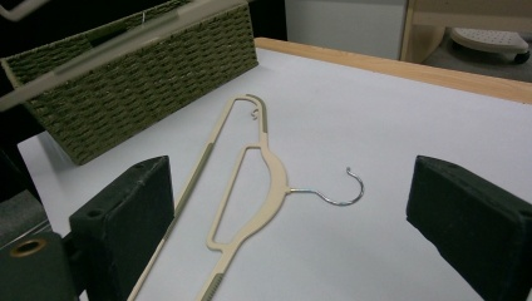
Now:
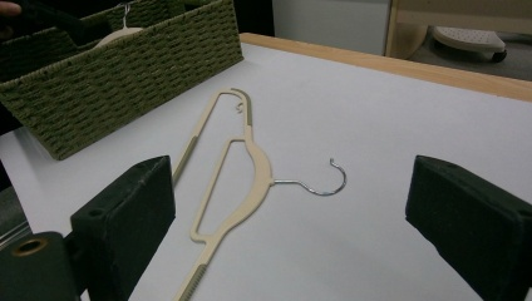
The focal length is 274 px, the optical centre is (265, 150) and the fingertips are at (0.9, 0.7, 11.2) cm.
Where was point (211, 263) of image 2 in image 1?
[227, 272]
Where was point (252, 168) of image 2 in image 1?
[268, 176]
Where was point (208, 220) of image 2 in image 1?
[224, 228]
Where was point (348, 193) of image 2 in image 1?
[365, 203]
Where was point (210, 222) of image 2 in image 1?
[226, 231]
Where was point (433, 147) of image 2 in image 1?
[452, 155]
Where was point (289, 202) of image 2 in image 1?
[305, 212]
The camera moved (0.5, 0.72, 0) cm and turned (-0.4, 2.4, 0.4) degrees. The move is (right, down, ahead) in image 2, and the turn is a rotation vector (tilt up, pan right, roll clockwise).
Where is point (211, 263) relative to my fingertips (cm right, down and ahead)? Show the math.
Same point in image 1: (227, 272)
Lens distortion: small
Corrected for the turn = (227, 272) rotated by (0.4, -2.4, -0.4) degrees = (216, 271)
Shift in y = 271 − 263 = 8 px, too small to triangulate
Depth ≈ 24.1 cm
Right of the camera = (x − centre x) × depth / focal length = (211 − 265) × 24.1 / 274 = -4.7 cm
Down from the camera = (y − centre y) × depth / focal length = (263 − 150) × 24.1 / 274 = 9.9 cm
Offset = (right, down, depth) − fingertips = (-4.7, 9.9, 24.1) − (0.9, 0.7, 11.2) = (-5.6, 9.2, 12.9) cm
Between the fingers? no
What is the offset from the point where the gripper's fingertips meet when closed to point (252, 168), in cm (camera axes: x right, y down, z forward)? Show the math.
Same point in image 1: (268, 176)
Lens distortion: small
Corrected for the turn = (268, 176) rotated by (0.4, -2.4, -0.4) degrees = (257, 174)
Shift in y = 174 − 168 = 6 px, too small to triangulate
Depth ≈ 32.3 cm
Right of the camera = (x − centre x) × depth / focal length = (252 − 265) × 32.3 / 274 = -1.5 cm
Down from the camera = (y − centre y) × depth / focal length = (168 − 150) × 32.3 / 274 = 2.1 cm
Offset = (right, down, depth) − fingertips = (-1.5, 2.1, 32.3) − (0.9, 0.7, 11.2) = (-2.4, 1.4, 21.1) cm
Between the fingers? no
